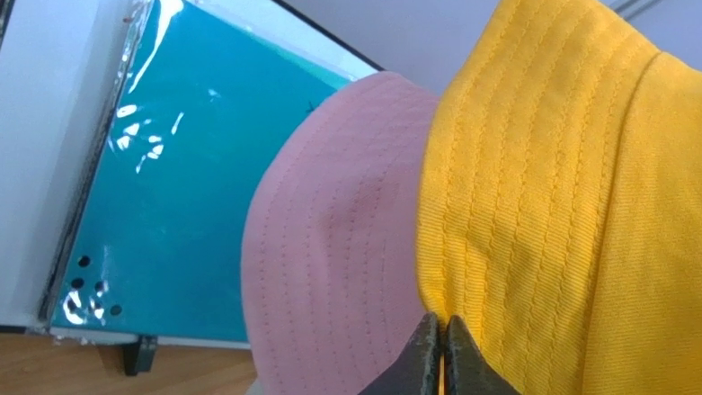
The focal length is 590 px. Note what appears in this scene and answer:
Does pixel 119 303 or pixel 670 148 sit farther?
pixel 119 303

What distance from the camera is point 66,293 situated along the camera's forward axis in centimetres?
41.0

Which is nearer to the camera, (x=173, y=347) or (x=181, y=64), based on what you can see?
(x=181, y=64)

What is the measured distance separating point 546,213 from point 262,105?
0.375 meters

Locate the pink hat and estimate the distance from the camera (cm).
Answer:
[329, 261], 18.7 cm

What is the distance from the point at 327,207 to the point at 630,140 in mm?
95

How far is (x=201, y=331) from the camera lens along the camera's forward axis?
1.586 ft

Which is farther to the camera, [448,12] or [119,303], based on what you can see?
[448,12]

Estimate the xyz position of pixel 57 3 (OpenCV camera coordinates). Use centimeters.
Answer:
(-18.1, -12.0, 41.1)

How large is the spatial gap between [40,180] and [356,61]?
0.296m

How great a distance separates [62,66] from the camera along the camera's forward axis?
0.415 meters

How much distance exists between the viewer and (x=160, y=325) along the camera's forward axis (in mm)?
458

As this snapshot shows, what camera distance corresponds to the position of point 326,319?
18.3cm

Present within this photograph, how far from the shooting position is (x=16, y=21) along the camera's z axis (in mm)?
400

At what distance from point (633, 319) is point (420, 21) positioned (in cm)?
64.3

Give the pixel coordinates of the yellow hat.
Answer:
(698, 261)

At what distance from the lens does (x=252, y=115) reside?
488 mm

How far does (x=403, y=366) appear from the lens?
105 mm

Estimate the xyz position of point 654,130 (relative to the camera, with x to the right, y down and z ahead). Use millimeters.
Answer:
(87, -19, 157)
